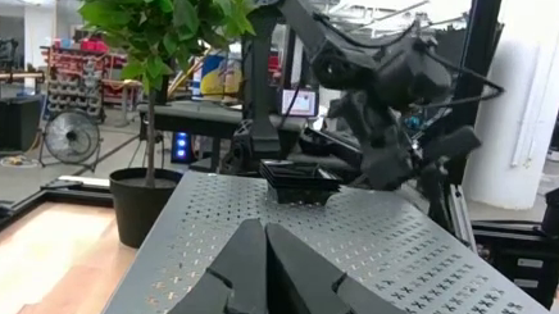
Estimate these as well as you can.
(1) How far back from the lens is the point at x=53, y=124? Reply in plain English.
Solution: Looks like 3.38 metres.
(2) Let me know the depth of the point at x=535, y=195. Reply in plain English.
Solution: About 3.91 metres from the camera.
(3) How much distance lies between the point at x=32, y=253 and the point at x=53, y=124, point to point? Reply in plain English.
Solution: Best guess: 3.32 metres.
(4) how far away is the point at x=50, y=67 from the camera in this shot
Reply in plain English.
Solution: 4.05 metres from the camera.
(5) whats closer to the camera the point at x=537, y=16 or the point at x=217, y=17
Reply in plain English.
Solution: The point at x=217, y=17 sits closer.
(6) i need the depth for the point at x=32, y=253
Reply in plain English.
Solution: Looks like 0.52 metres.
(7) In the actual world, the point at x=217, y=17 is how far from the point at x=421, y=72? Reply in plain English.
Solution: approx 0.26 metres
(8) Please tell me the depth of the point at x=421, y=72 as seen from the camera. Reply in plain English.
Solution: The depth is 0.50 metres.
